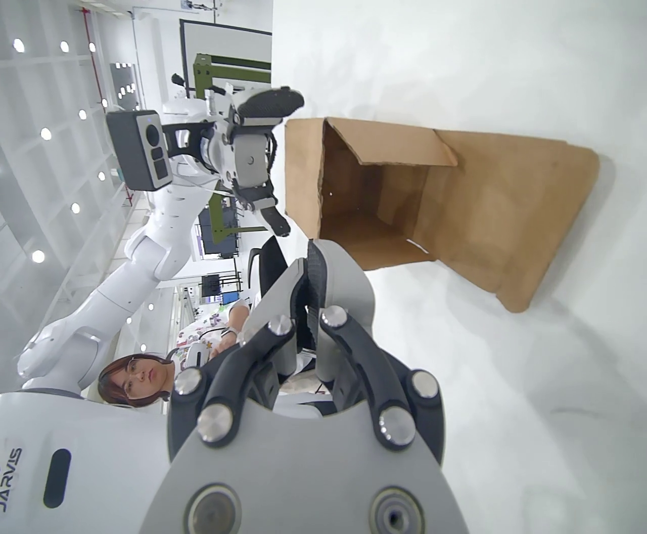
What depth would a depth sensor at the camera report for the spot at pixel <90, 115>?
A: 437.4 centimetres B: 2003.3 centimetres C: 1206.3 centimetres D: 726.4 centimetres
A
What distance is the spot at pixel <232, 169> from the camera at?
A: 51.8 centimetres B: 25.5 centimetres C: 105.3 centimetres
B
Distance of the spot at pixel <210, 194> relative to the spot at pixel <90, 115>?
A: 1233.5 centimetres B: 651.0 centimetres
B
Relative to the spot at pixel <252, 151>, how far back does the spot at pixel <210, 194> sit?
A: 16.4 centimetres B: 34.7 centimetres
A
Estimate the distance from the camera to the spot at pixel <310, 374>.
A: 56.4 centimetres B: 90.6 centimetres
B
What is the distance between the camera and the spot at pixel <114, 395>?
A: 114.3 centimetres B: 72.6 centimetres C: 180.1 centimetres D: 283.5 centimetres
B
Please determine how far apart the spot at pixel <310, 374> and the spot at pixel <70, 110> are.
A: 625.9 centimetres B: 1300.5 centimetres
A
